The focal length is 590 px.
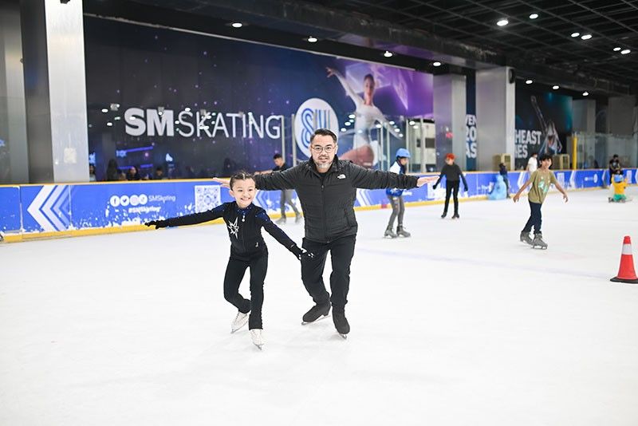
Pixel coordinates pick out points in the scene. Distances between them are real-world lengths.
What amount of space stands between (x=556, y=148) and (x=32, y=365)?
29.5 metres

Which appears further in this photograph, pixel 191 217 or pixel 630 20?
pixel 630 20

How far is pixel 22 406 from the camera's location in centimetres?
273

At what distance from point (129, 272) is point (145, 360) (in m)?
3.29

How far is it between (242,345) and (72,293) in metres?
2.49

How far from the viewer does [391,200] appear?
9.27 meters

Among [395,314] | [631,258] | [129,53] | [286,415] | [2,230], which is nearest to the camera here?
[286,415]

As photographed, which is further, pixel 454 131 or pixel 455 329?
pixel 454 131

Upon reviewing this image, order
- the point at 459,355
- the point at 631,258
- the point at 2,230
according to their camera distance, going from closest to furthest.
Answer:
the point at 459,355, the point at 631,258, the point at 2,230

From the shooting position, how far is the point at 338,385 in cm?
295

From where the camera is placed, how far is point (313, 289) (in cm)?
412

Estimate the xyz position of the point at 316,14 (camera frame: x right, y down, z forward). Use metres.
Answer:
(-0.07, -4.75, 14.15)

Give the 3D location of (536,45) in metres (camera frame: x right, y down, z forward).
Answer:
(7.53, -5.82, 20.47)

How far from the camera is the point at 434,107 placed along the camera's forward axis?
2256 cm

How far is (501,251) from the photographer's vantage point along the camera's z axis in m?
7.75

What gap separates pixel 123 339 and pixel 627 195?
19945mm

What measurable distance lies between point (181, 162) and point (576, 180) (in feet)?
56.6

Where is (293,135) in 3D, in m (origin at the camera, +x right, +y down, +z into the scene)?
(-0.68, -2.04, 15.48)

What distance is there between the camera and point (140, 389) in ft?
9.64

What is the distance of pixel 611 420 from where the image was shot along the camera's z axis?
248 centimetres

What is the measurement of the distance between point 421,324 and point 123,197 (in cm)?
816

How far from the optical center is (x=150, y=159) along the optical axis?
47.6ft

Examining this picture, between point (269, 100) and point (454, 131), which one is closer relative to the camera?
point (269, 100)
